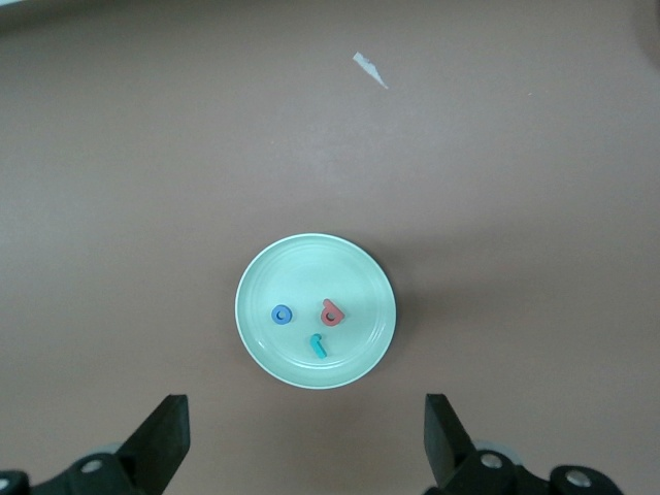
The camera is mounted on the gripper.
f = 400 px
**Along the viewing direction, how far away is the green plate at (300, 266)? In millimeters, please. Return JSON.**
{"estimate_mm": 500}

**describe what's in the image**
A round mint-green plate holding a few small colored plastic pieces sits on a plain grayish-brown surface, with two black gripper fingers at the bottom edge.

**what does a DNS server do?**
It translates domain names into IP addresses.

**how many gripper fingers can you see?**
Two

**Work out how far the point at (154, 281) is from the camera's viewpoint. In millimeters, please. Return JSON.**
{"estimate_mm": 525}

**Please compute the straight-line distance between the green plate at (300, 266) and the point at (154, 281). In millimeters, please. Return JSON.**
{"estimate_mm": 198}

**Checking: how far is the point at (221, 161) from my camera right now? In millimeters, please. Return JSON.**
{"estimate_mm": 492}

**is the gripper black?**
Yes, it's black.

